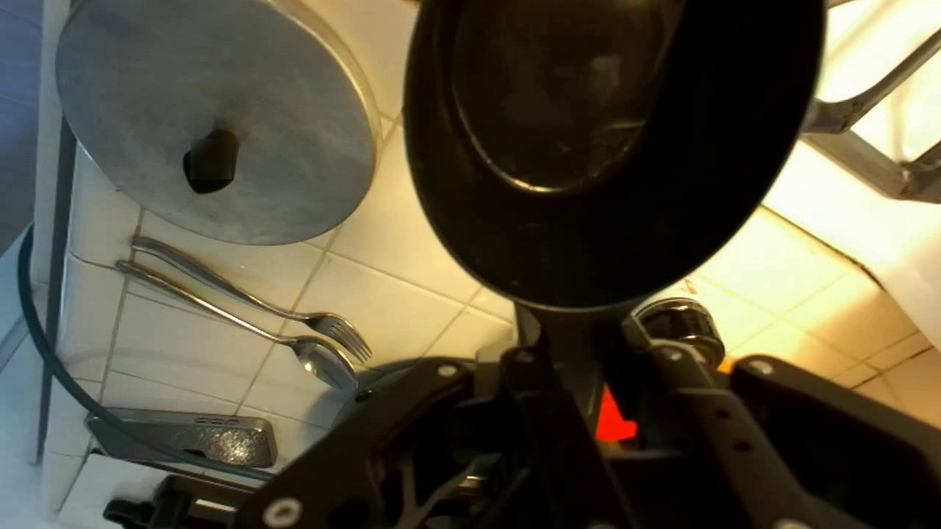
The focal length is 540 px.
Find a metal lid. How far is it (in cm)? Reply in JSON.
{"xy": [220, 105], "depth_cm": 26.4}
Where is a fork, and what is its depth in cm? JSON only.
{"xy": [325, 322], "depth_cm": 41.4}
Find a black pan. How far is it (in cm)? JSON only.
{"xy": [606, 111], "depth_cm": 16.0}
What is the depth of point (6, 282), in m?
0.82
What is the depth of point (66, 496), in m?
0.61
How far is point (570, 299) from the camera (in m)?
0.14
